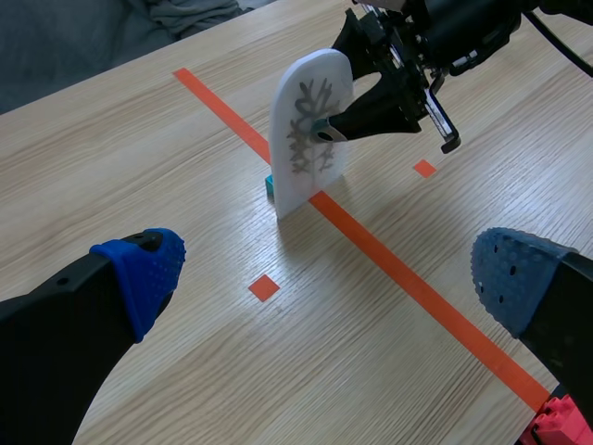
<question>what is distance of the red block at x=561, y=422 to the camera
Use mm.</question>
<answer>I'd say 235 millimetres.</answer>
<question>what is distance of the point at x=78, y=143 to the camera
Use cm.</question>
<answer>Its depth is about 41.7 centimetres.</answer>
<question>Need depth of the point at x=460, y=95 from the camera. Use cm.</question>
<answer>The depth is 46.1 centimetres.</answer>
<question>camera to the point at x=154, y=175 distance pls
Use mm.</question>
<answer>Looks like 390 millimetres.</answer>
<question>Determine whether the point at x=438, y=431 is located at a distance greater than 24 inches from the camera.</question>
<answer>No</answer>
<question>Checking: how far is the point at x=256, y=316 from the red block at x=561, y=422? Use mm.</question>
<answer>~225 millimetres</answer>
